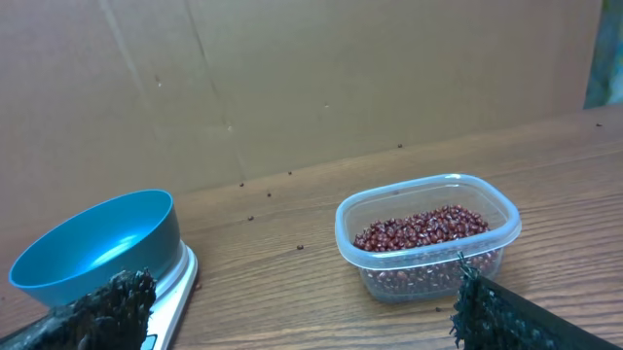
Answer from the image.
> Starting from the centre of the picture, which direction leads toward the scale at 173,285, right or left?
left
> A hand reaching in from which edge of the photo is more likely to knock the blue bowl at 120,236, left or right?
left
